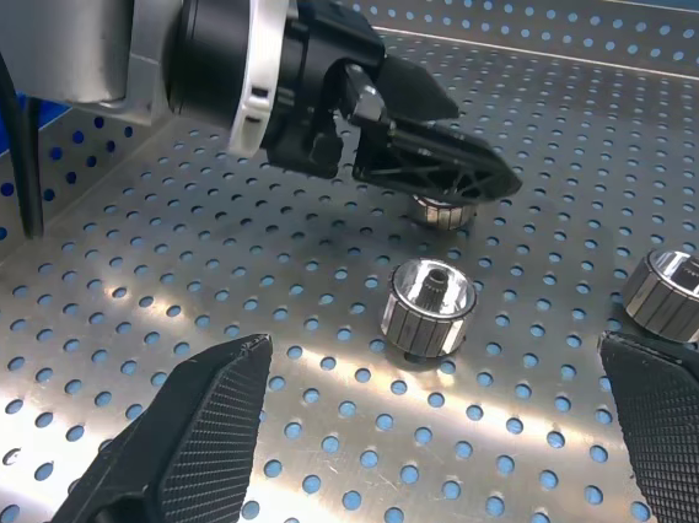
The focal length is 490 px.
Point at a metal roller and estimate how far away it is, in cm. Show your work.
Pixel: (431, 301)
Endpoints: (390, 295), (468, 321)
Apparent size = √((468 − 390)² + (321 − 295)²) = 82 px
Physical size ≈ 3.3 cm
Depth = focal length × physical size ÷ apparent size = 490 × 3.3 ÷ 82 = 19.7 cm
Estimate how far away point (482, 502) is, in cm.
17.1
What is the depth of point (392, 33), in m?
0.409
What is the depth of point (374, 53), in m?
0.184
